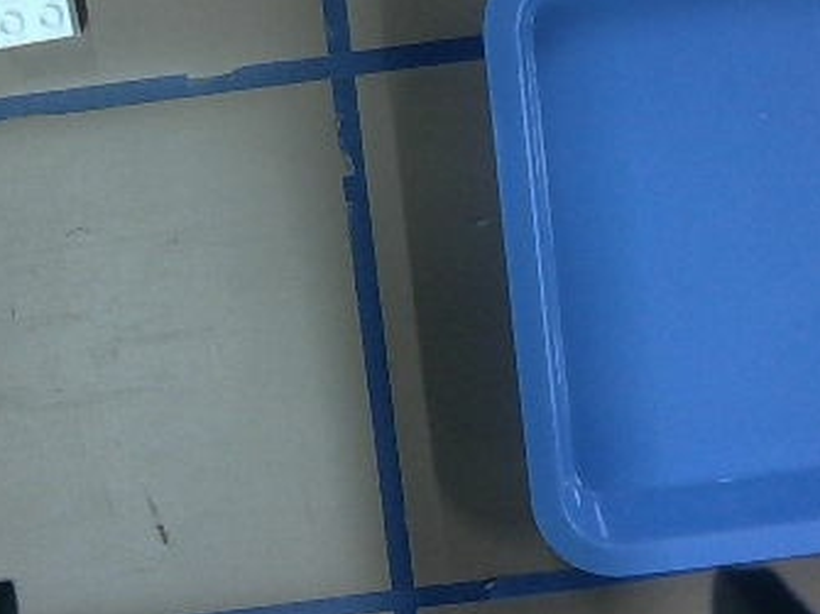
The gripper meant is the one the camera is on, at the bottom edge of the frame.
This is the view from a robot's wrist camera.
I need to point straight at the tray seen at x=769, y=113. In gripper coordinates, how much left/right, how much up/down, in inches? 7.6 inches right, 2.2 inches up
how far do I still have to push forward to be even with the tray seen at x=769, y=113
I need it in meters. 0.320 meters
